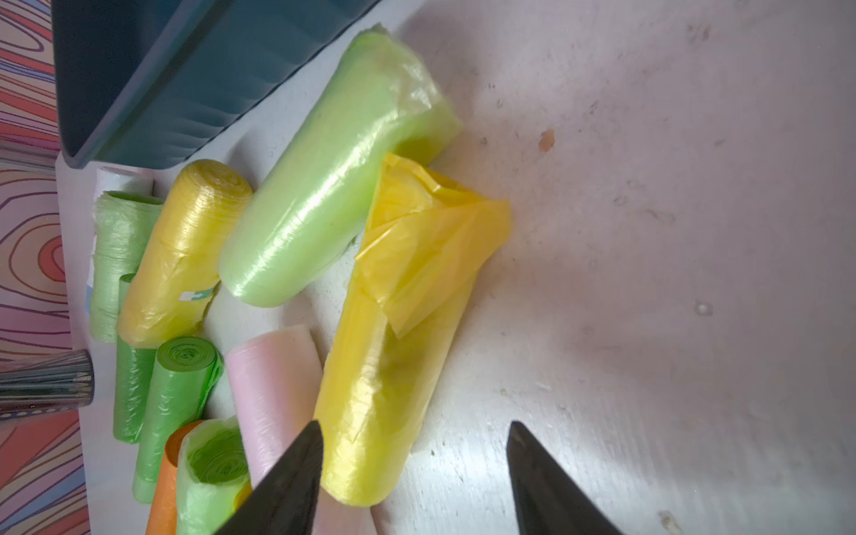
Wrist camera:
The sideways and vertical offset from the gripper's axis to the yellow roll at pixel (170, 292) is 18.6cm left and 3.0cm down.
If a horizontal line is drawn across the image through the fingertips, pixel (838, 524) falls below it.
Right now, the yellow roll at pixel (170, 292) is 23.0cm from the gripper tips.
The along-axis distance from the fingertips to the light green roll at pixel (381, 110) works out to 7.1cm.
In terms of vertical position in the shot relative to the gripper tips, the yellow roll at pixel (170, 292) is further up.
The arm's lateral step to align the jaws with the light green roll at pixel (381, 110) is 1.4cm left.
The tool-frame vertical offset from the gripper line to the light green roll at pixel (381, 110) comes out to 8.7cm up.
